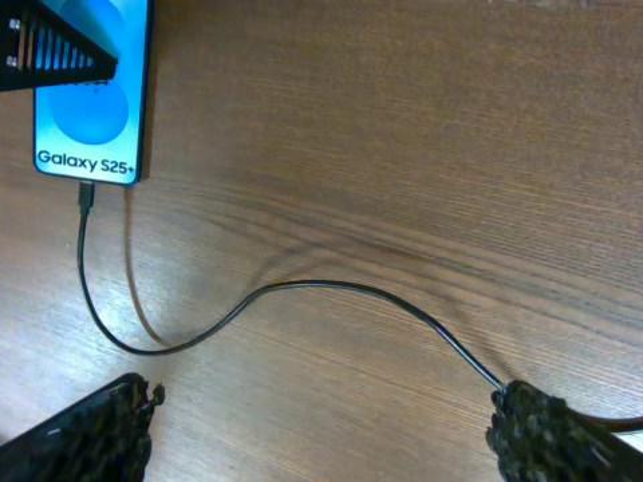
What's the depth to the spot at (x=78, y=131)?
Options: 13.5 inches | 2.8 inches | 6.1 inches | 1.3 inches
13.5 inches
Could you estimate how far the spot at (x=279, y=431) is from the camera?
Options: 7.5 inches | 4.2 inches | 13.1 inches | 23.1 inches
13.1 inches
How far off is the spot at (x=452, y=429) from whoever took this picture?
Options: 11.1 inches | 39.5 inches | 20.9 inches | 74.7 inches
11.1 inches
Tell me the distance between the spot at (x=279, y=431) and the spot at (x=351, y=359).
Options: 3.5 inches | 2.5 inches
3.5 inches
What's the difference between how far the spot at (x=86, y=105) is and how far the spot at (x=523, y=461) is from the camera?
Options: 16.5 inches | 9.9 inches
9.9 inches
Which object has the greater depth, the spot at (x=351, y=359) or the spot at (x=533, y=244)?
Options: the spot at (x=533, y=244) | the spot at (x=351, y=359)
the spot at (x=351, y=359)
